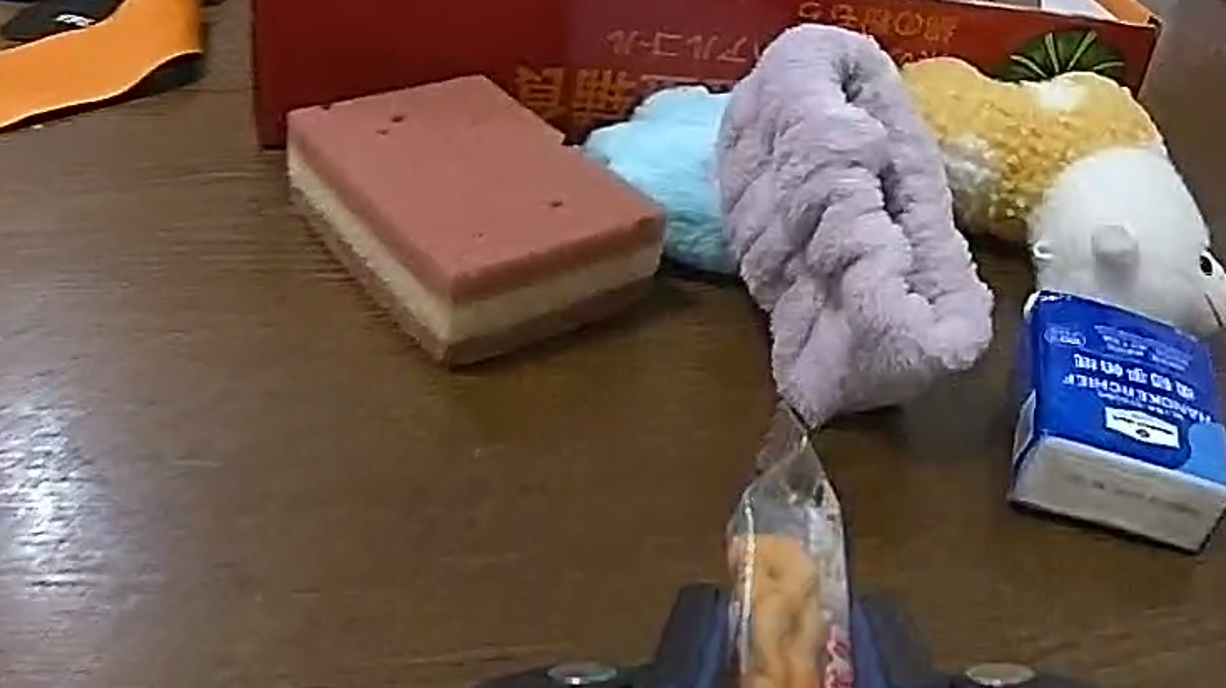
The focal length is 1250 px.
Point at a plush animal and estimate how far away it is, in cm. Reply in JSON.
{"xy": [1094, 194], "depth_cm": 37.5}
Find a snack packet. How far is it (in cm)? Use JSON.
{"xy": [785, 620], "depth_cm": 15.1}
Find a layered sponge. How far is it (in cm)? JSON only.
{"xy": [476, 236], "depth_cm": 30.9}
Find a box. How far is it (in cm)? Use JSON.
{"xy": [702, 35], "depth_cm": 40.5}
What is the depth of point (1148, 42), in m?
0.456
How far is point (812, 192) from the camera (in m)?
0.305
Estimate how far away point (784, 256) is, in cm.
31.3
